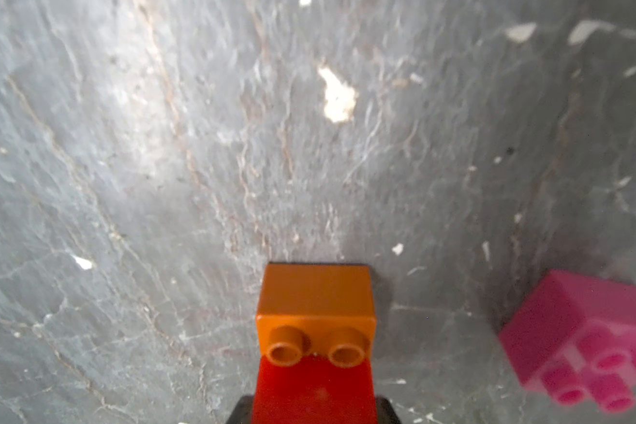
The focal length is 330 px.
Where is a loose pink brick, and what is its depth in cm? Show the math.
Pixel: (590, 332)
Edge pixels: (579, 402), (608, 280)
Size in the image = √((608 - 579)² + (402 - 280)²) = 125 px
True size ≈ 3.5 cm
Depth = focal length · true size / size in the image = 330 · 3.5 / 125 = 9.2 cm
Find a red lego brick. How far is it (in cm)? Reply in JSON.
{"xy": [313, 402], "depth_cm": 8.5}
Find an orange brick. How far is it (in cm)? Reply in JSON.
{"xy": [317, 302], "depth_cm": 8.9}
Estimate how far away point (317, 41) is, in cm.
6.8
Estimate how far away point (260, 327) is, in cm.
8.8
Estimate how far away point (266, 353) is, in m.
0.094
